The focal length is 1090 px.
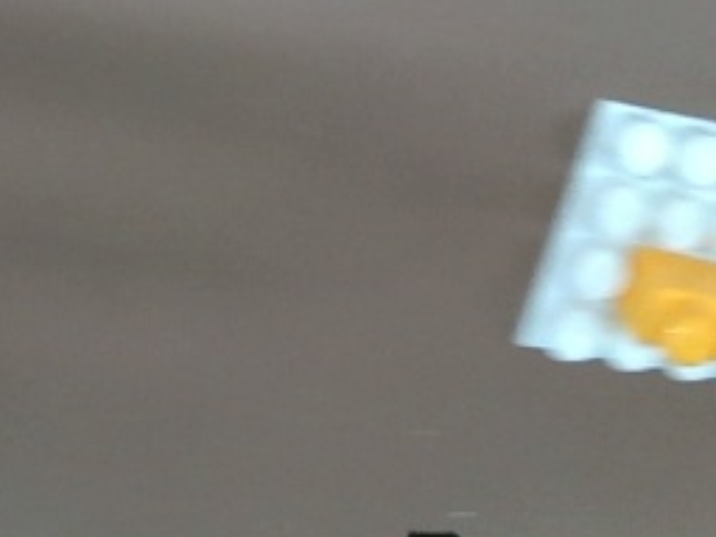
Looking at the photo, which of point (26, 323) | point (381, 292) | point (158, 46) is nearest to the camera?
point (158, 46)

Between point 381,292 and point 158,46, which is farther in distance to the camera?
point 381,292

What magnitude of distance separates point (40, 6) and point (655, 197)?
0.987 ft

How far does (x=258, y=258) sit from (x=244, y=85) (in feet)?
0.282

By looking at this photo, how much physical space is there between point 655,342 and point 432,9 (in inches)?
7.32

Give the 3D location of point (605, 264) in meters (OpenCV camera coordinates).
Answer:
(0.113, -0.004, 0.542)

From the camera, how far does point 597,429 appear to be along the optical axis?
0.607 meters

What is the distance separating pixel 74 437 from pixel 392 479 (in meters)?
0.167

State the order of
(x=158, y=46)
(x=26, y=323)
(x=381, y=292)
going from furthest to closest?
(x=381, y=292)
(x=26, y=323)
(x=158, y=46)

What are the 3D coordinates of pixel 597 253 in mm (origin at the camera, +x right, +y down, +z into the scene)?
(110, -9, 541)

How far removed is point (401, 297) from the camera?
0.546 meters

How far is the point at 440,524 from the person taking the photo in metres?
0.609

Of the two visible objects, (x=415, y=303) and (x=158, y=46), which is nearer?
(x=158, y=46)

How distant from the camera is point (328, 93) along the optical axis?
1.614 feet

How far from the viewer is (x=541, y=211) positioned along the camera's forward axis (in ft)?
1.790

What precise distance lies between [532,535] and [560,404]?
0.081 meters

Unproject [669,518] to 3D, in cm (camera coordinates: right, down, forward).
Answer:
(16.4, 13.3, 64.3)

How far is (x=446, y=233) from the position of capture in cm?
53.7

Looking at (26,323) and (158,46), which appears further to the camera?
(26,323)

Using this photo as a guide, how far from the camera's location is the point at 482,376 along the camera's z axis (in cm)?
57.7

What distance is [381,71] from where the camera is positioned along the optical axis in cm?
49.4

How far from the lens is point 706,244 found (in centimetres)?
55.7

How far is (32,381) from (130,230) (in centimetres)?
9.2
